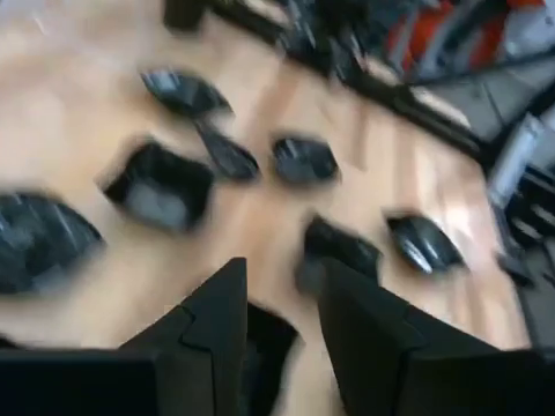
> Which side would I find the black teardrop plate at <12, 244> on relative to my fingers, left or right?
left
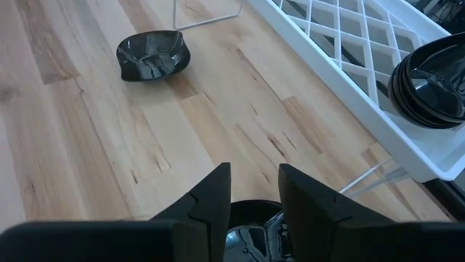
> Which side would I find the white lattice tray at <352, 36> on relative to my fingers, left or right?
right
